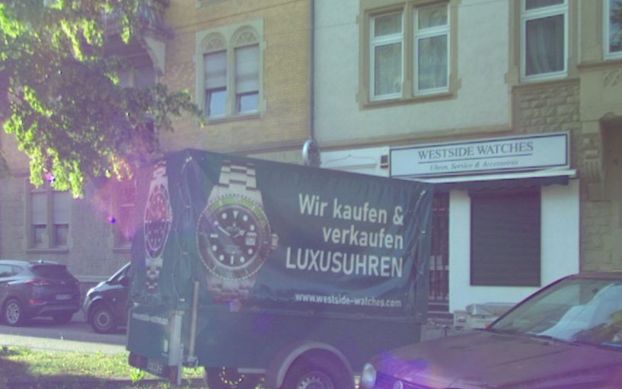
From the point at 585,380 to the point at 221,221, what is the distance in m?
3.02

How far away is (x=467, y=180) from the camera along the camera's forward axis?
17.4m

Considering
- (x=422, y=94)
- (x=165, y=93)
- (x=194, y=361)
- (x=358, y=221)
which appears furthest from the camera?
(x=422, y=94)

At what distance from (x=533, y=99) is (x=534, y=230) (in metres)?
2.69

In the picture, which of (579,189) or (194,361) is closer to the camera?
(194,361)

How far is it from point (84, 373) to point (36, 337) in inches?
299

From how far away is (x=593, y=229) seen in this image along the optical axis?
1660cm

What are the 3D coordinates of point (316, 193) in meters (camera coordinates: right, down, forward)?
(0.02, -0.01, 6.86)

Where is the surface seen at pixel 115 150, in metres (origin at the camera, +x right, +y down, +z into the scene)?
(-2.46, -0.55, 9.31)

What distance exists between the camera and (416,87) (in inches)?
735

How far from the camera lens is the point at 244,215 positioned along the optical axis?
6.46 metres

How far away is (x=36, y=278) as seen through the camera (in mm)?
17883

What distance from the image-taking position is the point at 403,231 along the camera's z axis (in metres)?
7.27

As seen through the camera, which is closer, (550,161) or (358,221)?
(358,221)

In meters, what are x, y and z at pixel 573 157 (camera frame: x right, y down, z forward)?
(5.21, -0.69, 16.85)

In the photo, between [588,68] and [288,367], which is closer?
[288,367]

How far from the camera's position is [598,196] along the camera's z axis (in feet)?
54.1

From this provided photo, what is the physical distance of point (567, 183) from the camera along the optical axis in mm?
16495

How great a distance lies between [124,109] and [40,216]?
54.8ft

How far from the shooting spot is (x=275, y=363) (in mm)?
6499

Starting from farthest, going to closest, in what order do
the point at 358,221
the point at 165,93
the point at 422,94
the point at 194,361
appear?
1. the point at 422,94
2. the point at 165,93
3. the point at 358,221
4. the point at 194,361

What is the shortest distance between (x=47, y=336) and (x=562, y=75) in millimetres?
12324

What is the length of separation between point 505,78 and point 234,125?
22.3 ft
